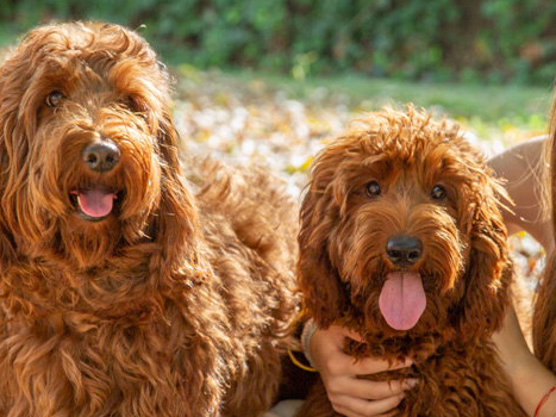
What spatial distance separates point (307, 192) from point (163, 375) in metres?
0.70

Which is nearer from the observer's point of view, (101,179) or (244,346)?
(101,179)

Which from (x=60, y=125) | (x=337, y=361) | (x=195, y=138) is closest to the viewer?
(x=60, y=125)

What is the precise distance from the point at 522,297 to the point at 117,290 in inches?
59.3

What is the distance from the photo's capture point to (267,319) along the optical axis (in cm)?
300

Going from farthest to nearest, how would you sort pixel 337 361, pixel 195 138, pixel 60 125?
pixel 195 138
pixel 337 361
pixel 60 125

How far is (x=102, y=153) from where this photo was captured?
2316 mm

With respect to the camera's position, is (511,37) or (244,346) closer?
(244,346)

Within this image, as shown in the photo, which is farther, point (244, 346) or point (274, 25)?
point (274, 25)

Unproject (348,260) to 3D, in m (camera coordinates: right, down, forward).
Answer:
(0.20, 0.14, 2.58)

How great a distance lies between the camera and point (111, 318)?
2.54 metres

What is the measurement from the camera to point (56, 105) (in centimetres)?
247

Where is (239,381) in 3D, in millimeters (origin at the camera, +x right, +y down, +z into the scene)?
(-115, 530, 2858)

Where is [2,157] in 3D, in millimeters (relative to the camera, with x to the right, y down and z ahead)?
(-709, -131, 2502)

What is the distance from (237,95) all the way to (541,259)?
5408mm

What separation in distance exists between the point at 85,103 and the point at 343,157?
749 millimetres

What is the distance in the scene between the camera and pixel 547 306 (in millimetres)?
3140

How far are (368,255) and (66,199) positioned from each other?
2.62ft

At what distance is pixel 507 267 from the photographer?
281 centimetres

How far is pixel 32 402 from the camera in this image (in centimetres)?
257

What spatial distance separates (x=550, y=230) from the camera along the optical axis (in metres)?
3.32

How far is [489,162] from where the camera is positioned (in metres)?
3.37

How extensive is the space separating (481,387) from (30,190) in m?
1.43
